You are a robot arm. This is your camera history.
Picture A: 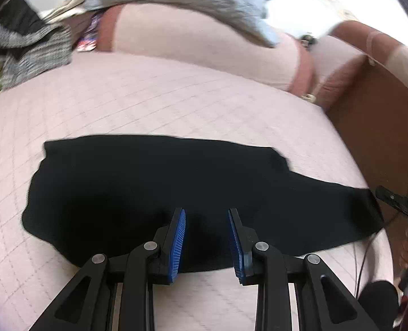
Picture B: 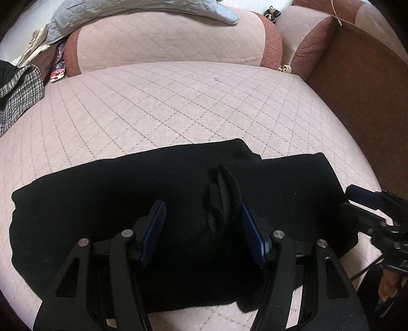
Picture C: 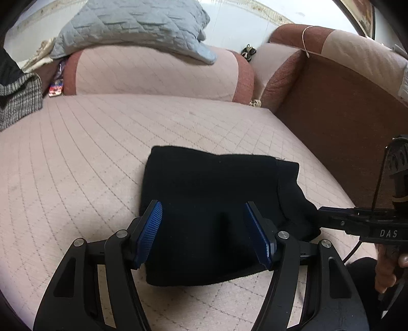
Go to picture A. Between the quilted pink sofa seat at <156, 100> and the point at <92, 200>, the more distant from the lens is the quilted pink sofa seat at <156, 100>.
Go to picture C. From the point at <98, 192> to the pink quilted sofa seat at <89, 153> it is 8.8 cm.
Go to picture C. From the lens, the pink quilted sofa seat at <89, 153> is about 21.2 cm away.
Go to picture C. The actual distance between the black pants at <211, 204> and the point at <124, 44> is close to 59.9 cm.
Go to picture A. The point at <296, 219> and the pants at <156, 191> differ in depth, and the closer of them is the pants at <156, 191>.
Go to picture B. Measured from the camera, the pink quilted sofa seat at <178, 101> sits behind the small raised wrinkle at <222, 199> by 11.4 cm.
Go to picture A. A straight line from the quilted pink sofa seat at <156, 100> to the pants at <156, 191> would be 19.9 cm long.
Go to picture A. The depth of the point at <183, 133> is 25.4 cm.
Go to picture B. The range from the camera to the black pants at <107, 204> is 11.5 cm.
